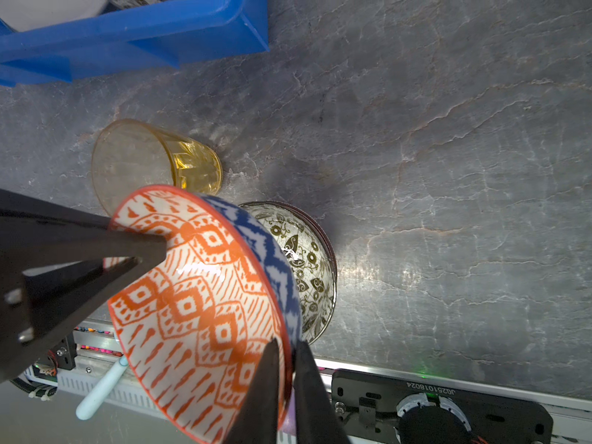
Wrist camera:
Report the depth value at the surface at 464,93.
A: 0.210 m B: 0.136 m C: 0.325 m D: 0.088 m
A
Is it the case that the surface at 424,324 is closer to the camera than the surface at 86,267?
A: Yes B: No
B
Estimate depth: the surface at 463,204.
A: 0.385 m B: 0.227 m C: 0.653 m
B
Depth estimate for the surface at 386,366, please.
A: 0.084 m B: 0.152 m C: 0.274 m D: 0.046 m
C
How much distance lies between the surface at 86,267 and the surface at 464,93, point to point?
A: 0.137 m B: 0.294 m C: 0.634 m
B
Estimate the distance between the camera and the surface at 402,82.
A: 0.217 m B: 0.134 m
A
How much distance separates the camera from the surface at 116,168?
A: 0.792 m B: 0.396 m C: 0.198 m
C
